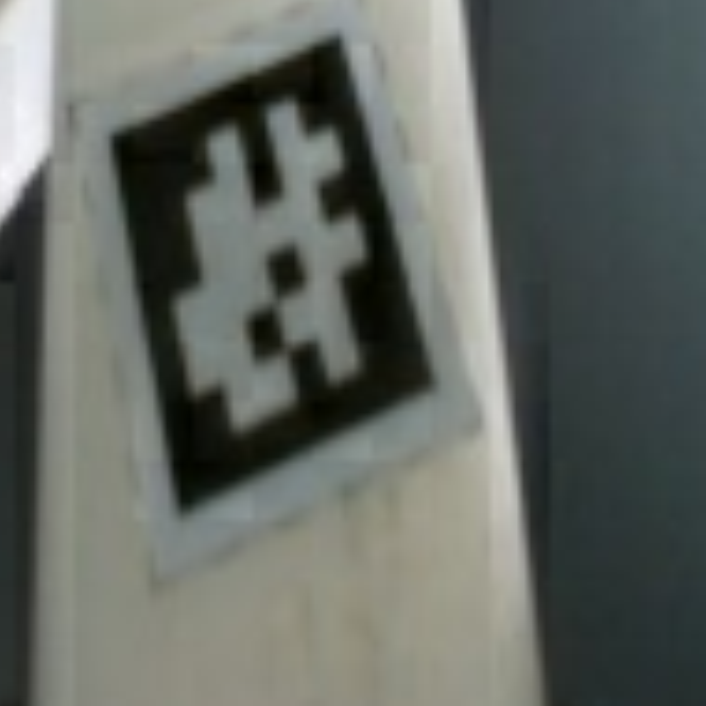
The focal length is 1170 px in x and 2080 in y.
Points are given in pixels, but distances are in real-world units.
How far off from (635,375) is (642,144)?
0.137 ft

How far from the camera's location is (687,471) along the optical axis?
349 millimetres

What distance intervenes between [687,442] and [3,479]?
0.189 metres

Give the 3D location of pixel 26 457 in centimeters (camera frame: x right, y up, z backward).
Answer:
(-8.4, -1.5, -29.5)

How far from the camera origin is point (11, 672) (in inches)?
12.49

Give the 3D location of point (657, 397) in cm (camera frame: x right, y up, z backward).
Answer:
(8.3, -0.6, -33.7)

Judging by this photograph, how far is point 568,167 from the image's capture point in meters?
0.304

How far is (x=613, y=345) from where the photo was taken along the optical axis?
0.327 metres

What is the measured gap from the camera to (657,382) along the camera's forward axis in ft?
1.100

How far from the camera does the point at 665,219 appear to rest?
316 mm

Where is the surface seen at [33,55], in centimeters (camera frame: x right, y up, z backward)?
(-6.4, 3.3, -22.7)

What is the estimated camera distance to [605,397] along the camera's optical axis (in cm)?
33.3

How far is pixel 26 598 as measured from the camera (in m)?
0.310

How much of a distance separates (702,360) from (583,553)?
0.148 feet

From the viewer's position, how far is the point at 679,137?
30.9cm
